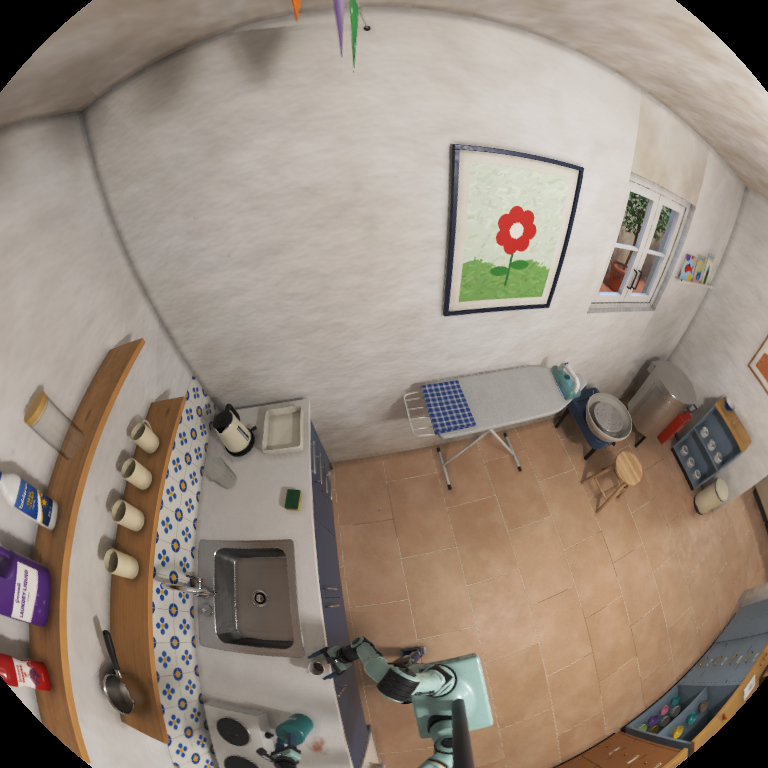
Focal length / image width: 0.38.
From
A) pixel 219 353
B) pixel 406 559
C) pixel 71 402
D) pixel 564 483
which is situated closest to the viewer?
pixel 71 402

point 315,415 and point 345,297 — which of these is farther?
point 315,415

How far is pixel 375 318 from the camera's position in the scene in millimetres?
1346

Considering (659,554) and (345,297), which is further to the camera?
(659,554)

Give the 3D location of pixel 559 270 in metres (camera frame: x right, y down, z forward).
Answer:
(0.901, -0.583, 1.225)

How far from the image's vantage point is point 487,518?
1.932 m

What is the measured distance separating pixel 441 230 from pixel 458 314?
44.2 centimetres

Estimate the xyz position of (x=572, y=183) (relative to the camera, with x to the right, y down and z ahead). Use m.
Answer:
(0.838, -0.891, 0.880)

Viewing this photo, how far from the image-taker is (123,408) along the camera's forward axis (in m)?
0.799

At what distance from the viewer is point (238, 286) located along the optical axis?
3.560 ft

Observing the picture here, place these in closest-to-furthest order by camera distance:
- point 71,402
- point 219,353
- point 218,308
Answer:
1. point 71,402
2. point 218,308
3. point 219,353

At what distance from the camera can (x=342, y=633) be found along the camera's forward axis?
1.201 metres

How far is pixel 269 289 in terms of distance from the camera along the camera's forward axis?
1131mm

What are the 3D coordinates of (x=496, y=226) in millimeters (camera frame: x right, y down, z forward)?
(477, -668, 1044)

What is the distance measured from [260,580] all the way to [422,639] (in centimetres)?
115.9

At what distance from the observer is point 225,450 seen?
140.2 cm

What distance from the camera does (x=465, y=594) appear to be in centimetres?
157.2

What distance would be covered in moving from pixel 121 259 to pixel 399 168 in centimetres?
118.3

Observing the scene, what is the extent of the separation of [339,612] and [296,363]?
4.730 ft

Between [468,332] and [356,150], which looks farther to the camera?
[468,332]

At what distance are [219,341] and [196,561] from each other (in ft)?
3.566

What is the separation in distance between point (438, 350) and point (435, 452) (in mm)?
1087

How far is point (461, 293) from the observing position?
128.9cm
